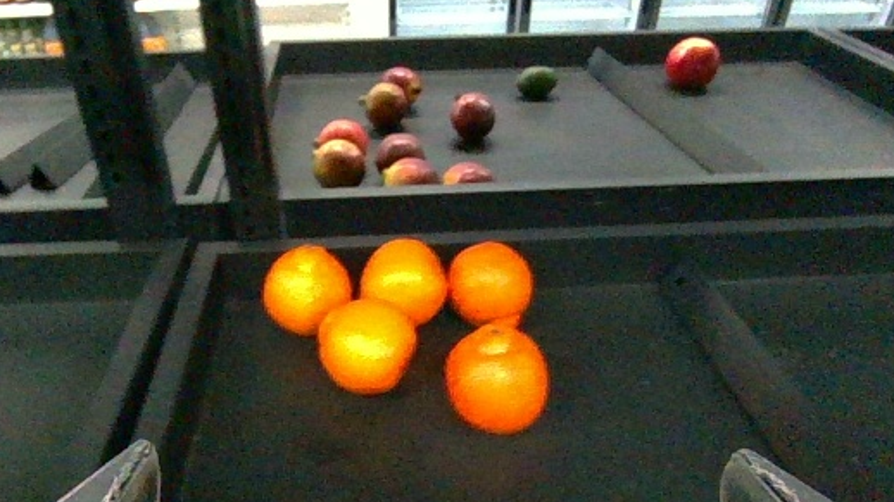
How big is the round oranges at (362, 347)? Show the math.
Actual size ≈ 9.6 cm
Endpoints: (331, 379), (402, 309)
Apparent size = √((402 - 331)² + (379 - 309)²) = 100 px
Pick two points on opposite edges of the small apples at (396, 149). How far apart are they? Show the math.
Actual size ≈ 7.3 cm
Endpoints: (375, 156), (419, 142)
Apparent size = √((419 - 375)² + (156 - 142)²) = 46 px
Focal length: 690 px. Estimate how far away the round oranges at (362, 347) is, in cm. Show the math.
Depth = focal length × actual size / apparent size = 690 × 9.6 / 100 = 66.2 cm
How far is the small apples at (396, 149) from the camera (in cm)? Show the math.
Depth = focal length × actual size / apparent size = 690 × 7.3 / 46 = 109.5 cm
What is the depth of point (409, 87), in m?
1.300
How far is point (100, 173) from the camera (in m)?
0.788
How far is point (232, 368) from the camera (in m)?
0.717
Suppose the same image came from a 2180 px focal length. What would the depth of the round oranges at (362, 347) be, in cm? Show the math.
Depth = focal length × actual size / apparent size = 2180 × 9.6 / 100 = 209.3 cm
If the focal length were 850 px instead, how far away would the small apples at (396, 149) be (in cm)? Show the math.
Depth = focal length × actual size / apparent size = 850 × 7.3 / 46 = 134.9 cm
